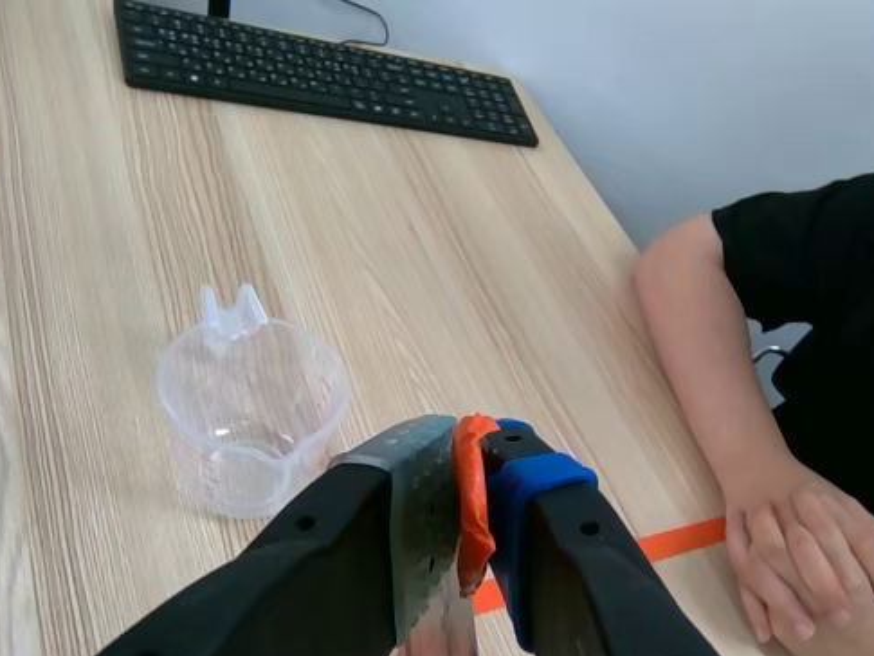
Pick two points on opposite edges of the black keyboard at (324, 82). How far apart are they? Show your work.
Physical span ≈ 41.0 cm
Edges: (119, 40), (530, 125)
Span in the image = √((530 - 119)² + (125 - 40)²) = 420 px
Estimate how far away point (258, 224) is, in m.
0.560
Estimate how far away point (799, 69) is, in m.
0.770
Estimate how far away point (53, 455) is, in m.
0.386
